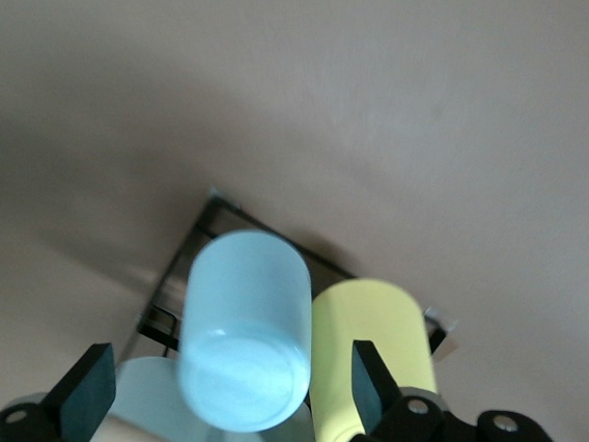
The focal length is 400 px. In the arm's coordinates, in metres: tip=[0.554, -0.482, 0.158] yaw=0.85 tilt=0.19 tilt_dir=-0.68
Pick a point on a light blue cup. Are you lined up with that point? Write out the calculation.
Light blue cup: at (244, 346)
Going straight down, the gripper lands at: (237, 322)
Gap right in the picture: about 0.003 m
Gap up in the picture: about -0.009 m
Picture right, in the arm's axes = (cos(yaw), sin(yaw)) = (cos(0.85), sin(0.85)) = (0.660, 0.751)
Picture up, in the arm's axes = (-sin(yaw), cos(yaw)) = (-0.751, 0.660)
Move = gap right * picture right + gap up * picture up = 0.003 * (0.660, 0.751) + (-0.009) * (-0.751, 0.660) = (0.009, -0.004) m
New position = tip + move = (0.554, -0.482) + (0.009, -0.004) = (0.563, -0.486) m
Length of the move = sqrt(0.009^2 + (-0.004)^2) = 0.010 m
Lined up (within 0.02 m)? 0.010 < 0.02, so yes
